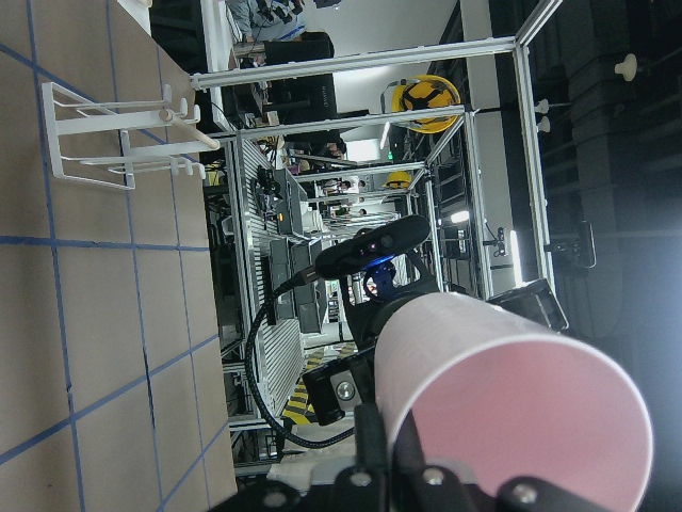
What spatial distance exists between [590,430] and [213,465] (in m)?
1.228

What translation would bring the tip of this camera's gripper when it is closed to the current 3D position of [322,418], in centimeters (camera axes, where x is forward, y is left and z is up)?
(8.5, 2.3, -2.2)

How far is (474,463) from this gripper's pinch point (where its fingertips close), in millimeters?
64

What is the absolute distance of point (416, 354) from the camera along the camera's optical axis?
0.156 m

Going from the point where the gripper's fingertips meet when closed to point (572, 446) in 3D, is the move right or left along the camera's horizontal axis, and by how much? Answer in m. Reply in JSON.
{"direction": "right", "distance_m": 0.067}

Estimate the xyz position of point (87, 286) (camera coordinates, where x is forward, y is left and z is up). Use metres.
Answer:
(0.740, 0.384, -0.042)

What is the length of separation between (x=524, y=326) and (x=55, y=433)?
673 millimetres

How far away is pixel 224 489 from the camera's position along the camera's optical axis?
50.65 inches

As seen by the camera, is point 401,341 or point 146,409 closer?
point 401,341

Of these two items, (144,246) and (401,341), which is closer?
(401,341)

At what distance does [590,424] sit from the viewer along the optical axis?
0.164 m

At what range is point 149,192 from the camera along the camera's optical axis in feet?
3.315

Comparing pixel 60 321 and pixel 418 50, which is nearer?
pixel 60 321

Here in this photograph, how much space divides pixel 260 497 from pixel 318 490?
0.017 m

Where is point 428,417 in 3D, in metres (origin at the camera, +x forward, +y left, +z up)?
(0.217, -0.037, -0.070)

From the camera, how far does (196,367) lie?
1.179 meters

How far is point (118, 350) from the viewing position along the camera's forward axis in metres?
0.813

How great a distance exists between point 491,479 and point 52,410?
62.0 cm

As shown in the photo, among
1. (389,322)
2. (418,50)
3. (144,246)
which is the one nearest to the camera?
(389,322)

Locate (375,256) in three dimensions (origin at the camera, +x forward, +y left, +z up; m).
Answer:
(0.343, -0.022, 0.001)

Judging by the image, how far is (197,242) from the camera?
50.60 inches

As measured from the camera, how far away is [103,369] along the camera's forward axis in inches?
29.96

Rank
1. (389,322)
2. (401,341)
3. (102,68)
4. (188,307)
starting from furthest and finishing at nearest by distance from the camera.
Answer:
(188,307) → (102,68) → (389,322) → (401,341)

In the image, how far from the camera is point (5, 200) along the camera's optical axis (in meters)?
0.582

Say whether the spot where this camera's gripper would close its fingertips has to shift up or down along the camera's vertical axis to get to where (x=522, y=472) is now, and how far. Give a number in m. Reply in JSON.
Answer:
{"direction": "down", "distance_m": 0.024}

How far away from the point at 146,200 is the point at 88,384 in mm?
405

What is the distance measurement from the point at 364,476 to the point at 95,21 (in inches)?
38.14
